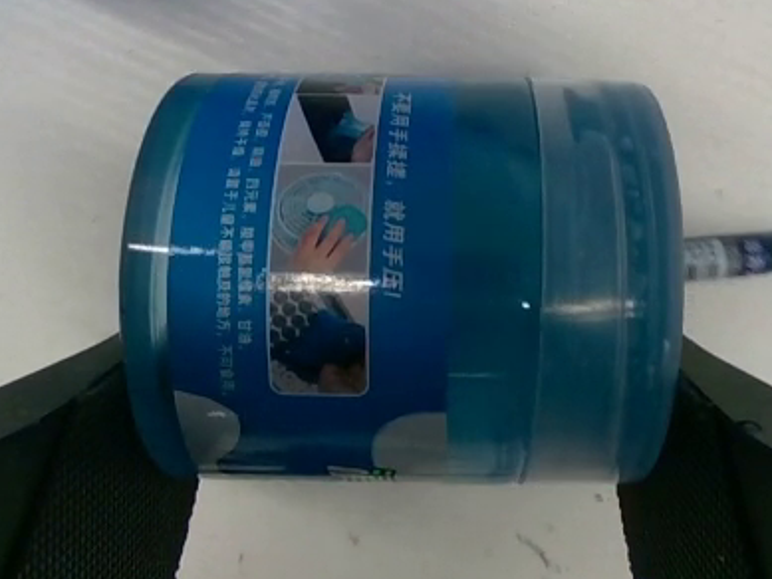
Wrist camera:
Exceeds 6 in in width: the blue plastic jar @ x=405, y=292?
no
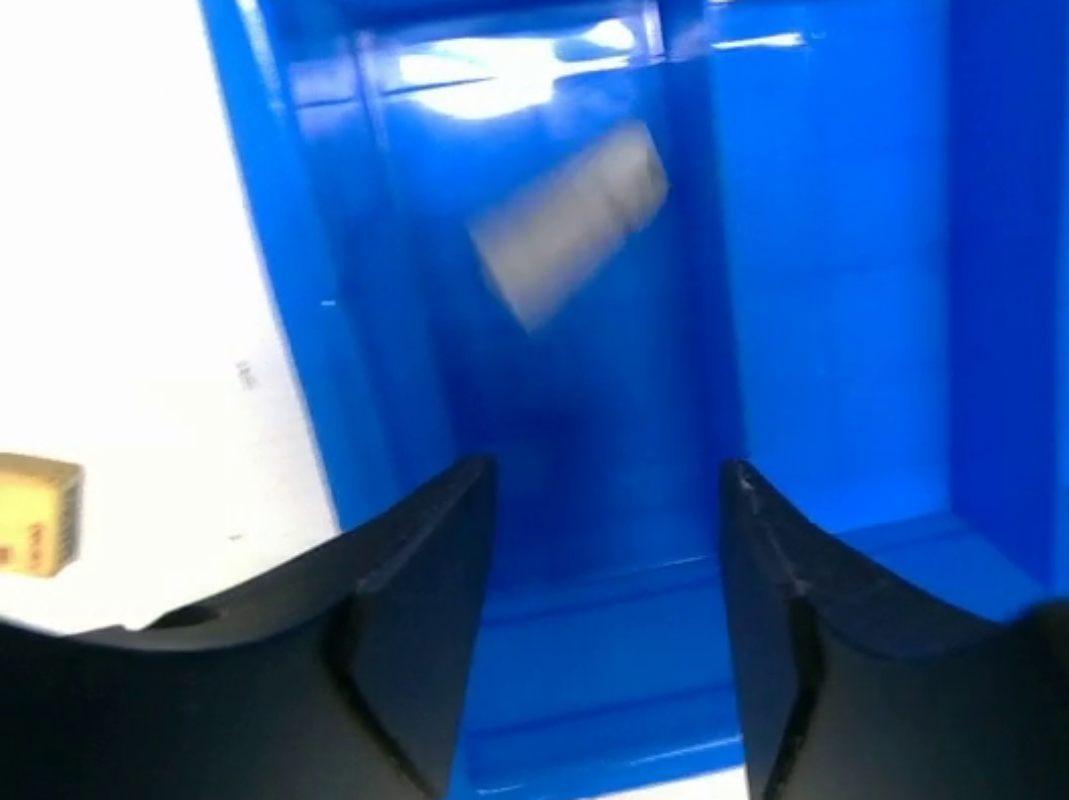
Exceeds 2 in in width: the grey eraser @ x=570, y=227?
no
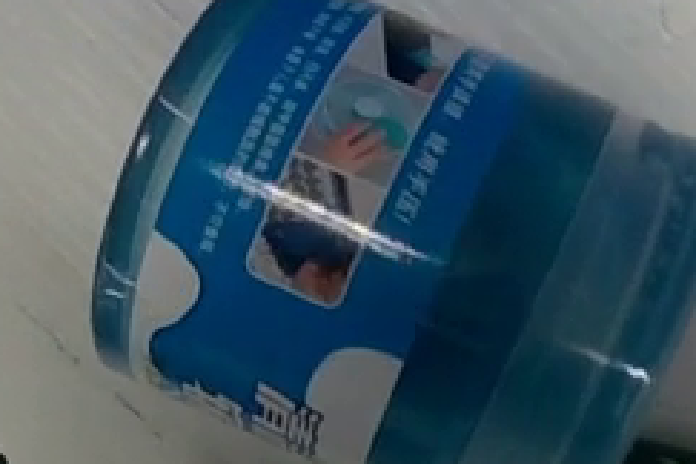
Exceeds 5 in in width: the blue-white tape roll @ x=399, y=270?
no
